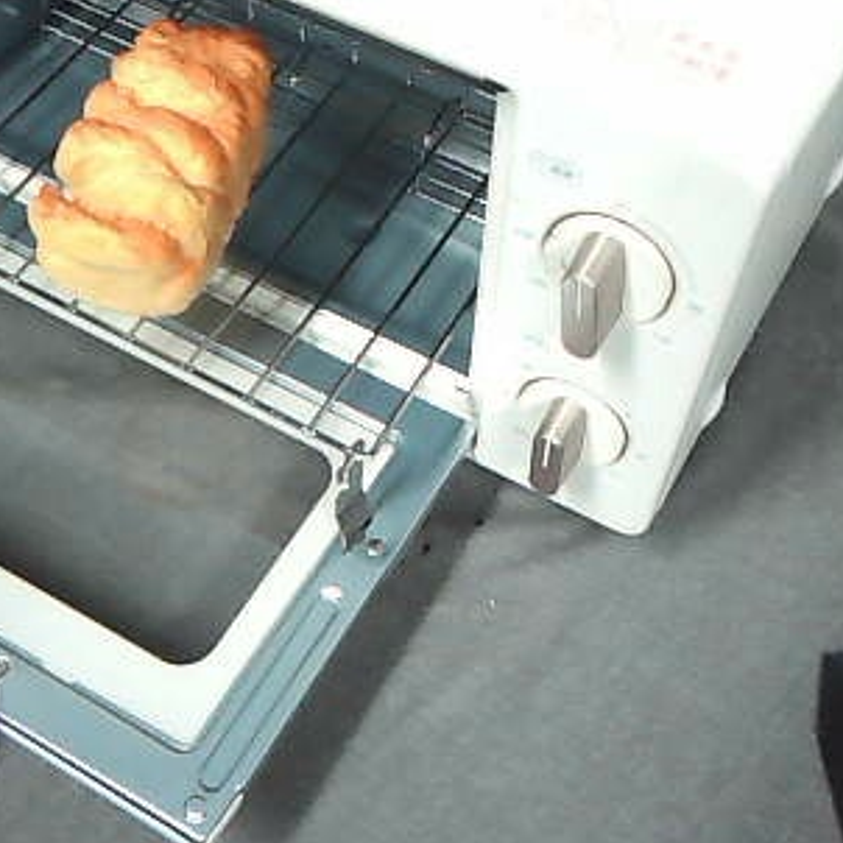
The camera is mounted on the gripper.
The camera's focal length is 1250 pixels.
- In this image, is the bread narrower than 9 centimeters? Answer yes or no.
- yes
